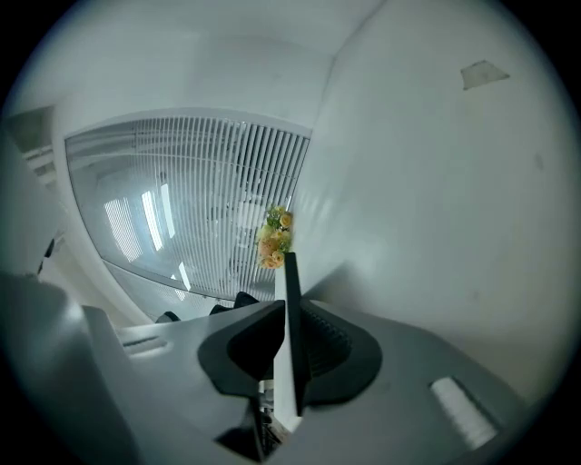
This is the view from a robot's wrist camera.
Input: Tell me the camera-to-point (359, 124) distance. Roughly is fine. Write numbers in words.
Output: five inches
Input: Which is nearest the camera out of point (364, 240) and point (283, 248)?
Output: point (364, 240)
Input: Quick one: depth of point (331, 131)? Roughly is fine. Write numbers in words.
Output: nine inches
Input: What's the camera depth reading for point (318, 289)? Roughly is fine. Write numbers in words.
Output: seven inches
